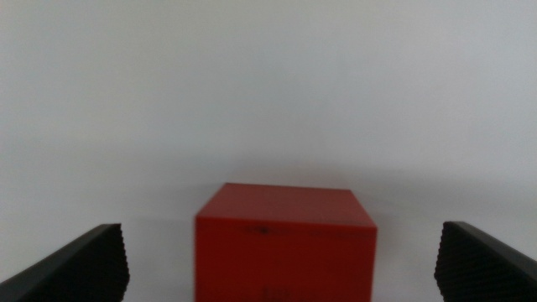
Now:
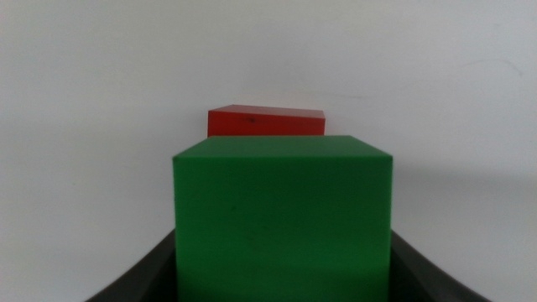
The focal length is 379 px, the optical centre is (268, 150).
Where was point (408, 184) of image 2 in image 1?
hidden
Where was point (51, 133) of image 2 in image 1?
out of view
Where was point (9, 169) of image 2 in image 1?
out of view
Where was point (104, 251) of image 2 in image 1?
out of view
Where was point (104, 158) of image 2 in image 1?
hidden
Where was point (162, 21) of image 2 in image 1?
[129, 78]
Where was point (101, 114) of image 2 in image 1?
[44, 202]
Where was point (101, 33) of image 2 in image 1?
[45, 94]
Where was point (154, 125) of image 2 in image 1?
[117, 216]
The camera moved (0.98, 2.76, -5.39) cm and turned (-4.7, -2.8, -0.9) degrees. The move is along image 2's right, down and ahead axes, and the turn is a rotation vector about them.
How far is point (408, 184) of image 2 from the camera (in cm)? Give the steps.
Same point in image 1: hidden, so can't triangulate
Depth ≈ 21.0 cm
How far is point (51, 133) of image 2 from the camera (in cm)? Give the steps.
Same point in image 1: out of view, so can't triangulate
Depth ≈ 22.2 cm
